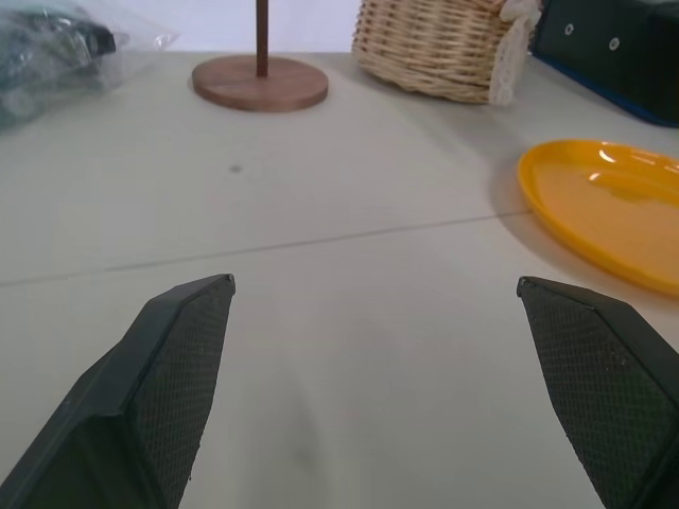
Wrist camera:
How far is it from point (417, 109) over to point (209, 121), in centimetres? 21.0
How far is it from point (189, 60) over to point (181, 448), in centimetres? 49.9
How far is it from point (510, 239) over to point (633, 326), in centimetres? 21.4
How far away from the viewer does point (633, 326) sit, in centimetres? 7.0
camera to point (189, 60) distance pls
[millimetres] 475
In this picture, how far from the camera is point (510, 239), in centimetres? 27.4
